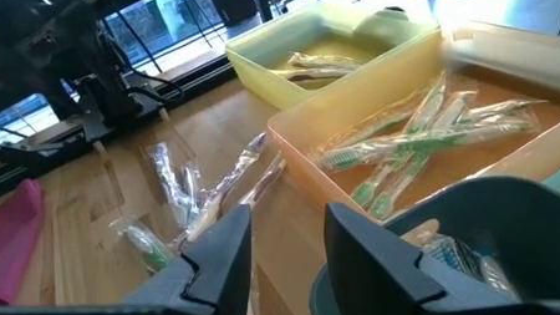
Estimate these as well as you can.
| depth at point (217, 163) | 0.470 m. |
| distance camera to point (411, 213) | 0.236 m. |
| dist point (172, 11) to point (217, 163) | 3.375 m. |
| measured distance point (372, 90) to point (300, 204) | 0.146 m. |
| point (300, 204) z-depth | 0.379 m. |
